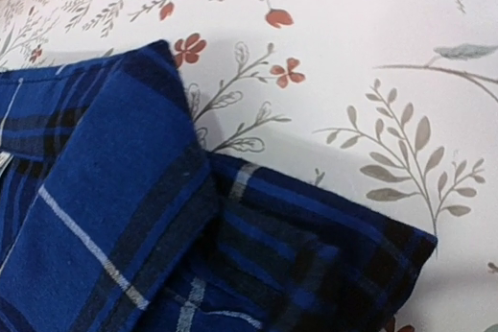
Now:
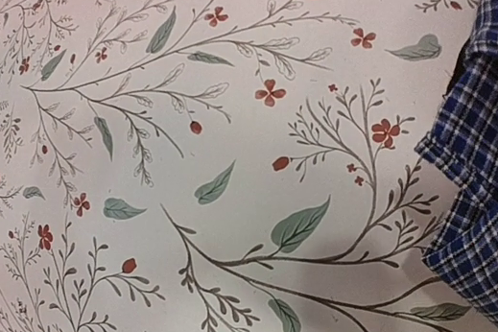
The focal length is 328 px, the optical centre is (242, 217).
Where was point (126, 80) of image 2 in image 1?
hidden
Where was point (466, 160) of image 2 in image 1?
moved
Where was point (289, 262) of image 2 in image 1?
out of view
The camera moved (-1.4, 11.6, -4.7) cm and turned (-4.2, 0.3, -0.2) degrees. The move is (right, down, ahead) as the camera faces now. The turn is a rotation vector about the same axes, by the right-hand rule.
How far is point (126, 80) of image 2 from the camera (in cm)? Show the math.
Match in image 1: hidden, so can't triangulate
Depth by eye ≈ 18.3 cm
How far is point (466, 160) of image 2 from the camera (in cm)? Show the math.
Match in image 1: it moved, so can't triangulate
Depth by eye ≈ 7.0 cm
